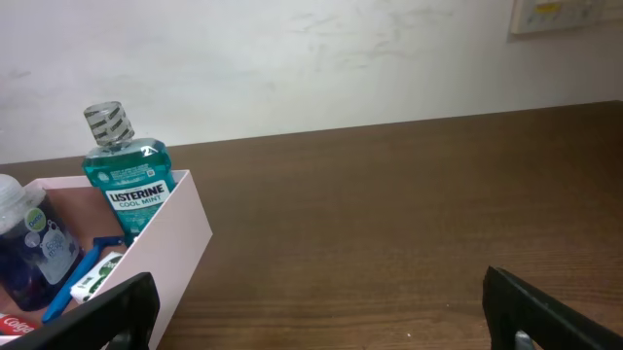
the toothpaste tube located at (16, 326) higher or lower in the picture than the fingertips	lower
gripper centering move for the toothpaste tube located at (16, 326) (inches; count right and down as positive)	[-9.9, 6.3]
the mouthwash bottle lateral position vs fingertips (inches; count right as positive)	-6.9
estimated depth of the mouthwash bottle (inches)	11.8
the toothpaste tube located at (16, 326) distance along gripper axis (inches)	4.6
